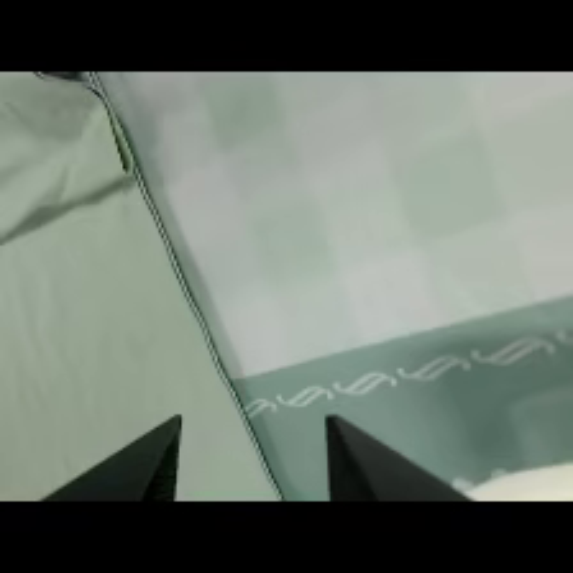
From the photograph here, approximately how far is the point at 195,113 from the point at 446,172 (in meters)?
0.136

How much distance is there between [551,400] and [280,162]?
0.169 m

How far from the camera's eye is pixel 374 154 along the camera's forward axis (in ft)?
0.898

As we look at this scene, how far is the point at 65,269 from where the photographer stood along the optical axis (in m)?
0.391

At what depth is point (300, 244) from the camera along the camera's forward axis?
30.3 cm

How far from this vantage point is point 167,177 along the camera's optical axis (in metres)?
0.334

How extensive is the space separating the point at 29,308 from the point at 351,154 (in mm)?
256

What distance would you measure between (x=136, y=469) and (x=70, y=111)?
0.906ft

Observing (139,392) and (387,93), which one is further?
(139,392)

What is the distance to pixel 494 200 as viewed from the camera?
0.253 metres

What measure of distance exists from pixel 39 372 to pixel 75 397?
0.116ft

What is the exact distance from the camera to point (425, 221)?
10.61 inches

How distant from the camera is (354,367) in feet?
1.000

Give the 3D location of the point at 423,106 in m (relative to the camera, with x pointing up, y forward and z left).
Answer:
(0.094, 0.259, -0.077)

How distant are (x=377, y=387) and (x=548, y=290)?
9.3cm

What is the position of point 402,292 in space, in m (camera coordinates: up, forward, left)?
(0.012, 0.283, -0.074)

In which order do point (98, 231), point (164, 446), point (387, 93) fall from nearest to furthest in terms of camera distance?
point (164, 446) < point (387, 93) < point (98, 231)

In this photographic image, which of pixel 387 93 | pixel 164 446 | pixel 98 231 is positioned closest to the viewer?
pixel 164 446

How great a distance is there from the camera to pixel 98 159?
13.80 inches

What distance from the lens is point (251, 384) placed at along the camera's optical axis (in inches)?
13.40

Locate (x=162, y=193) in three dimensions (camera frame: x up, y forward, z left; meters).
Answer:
(0.072, 0.338, 0.050)

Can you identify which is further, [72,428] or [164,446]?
[72,428]
